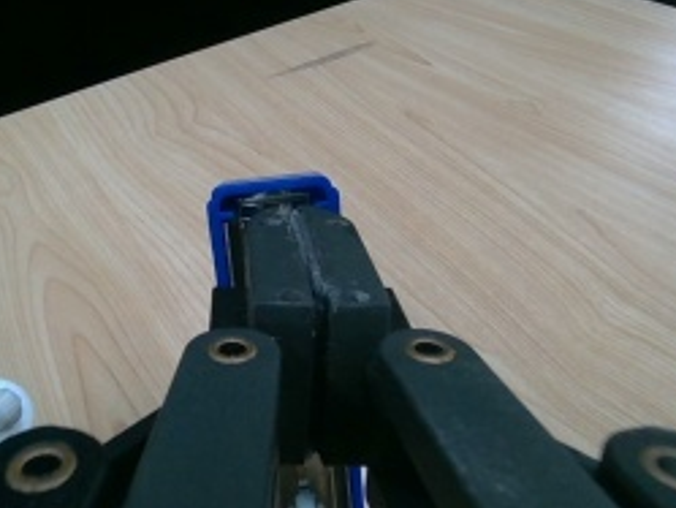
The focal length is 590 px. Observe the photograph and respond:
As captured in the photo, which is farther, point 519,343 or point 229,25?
point 229,25

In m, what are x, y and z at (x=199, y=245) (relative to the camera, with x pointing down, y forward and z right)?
(-0.004, 0.276, -0.066)

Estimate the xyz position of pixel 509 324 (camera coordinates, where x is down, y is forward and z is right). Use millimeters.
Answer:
(27, 246, 66)

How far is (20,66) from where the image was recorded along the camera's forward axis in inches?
24.53

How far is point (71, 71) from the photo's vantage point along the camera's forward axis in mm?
666

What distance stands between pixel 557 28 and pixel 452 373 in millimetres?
432

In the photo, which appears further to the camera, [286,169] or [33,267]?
[286,169]

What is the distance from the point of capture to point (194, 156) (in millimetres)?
329

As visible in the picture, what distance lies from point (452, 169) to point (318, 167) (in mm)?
69

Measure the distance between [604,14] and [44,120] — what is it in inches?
15.92

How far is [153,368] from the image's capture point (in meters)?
0.226

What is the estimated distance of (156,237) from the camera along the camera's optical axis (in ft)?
0.918

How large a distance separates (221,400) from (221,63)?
39.0cm

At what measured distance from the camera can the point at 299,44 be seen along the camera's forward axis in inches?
16.99

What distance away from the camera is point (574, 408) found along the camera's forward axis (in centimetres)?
22.0

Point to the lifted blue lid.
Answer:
(272, 191)

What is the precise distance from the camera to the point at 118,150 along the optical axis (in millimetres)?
334

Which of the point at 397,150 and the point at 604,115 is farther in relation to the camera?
the point at 604,115
